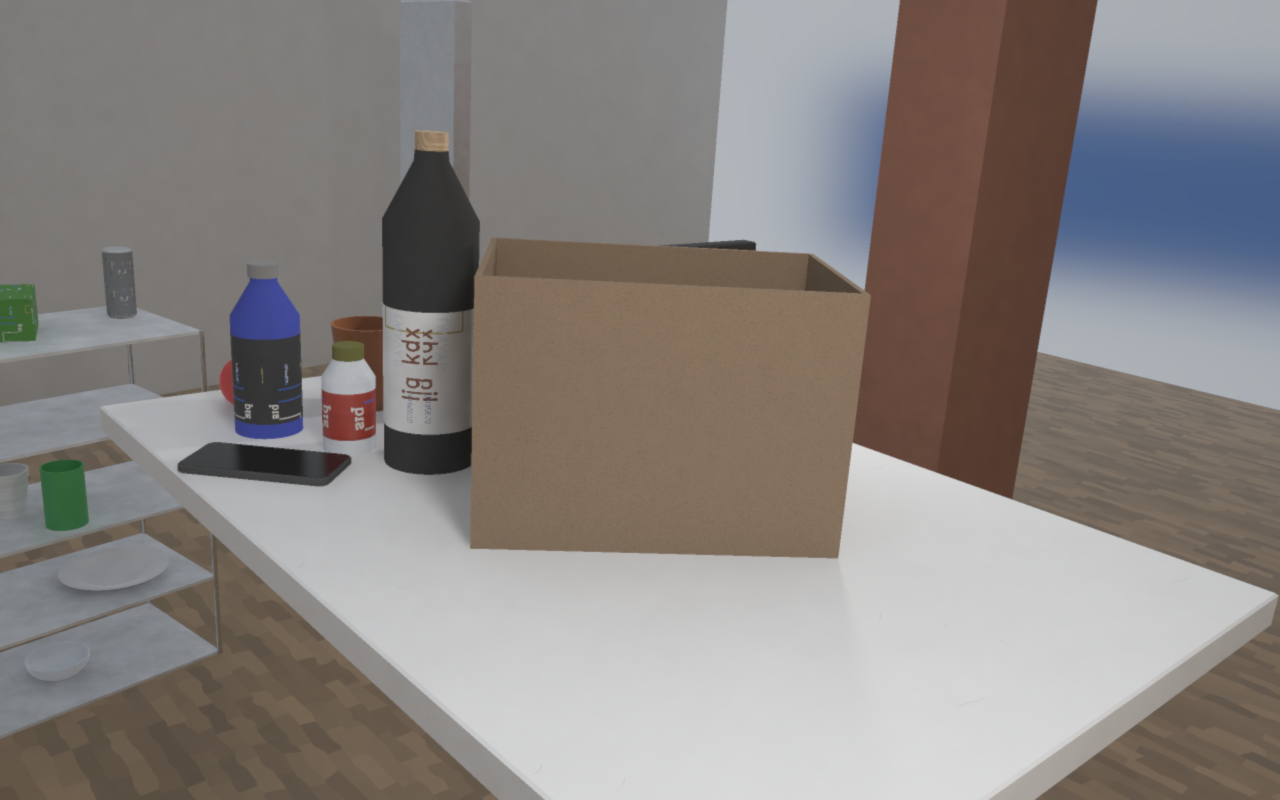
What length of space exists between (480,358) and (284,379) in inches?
13.54

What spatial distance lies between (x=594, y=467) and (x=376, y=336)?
1.332ft

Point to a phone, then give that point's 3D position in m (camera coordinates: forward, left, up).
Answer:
(265,464), at (0.983, 0.344, -0.059)

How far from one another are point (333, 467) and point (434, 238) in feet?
0.762

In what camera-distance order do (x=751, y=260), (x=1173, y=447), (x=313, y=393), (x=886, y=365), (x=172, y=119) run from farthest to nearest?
(x=1173, y=447) > (x=172, y=119) > (x=886, y=365) > (x=313, y=393) > (x=751, y=260)

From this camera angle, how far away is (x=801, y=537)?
0.873 metres

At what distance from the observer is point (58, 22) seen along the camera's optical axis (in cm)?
333.1

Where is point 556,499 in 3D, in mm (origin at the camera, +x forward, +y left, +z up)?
(849, 66, -79)

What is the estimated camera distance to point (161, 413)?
44.43 inches

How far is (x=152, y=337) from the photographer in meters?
1.962

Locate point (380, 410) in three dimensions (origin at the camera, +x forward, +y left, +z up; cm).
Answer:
(118.1, 28.6, -1.2)

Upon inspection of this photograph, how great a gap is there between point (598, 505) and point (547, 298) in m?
0.172

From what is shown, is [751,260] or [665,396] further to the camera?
[751,260]

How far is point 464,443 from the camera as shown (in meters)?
1.017

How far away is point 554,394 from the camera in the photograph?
82.3 cm

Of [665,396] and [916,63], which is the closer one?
[665,396]

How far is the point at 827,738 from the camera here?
63.4cm

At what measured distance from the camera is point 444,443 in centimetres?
100.1
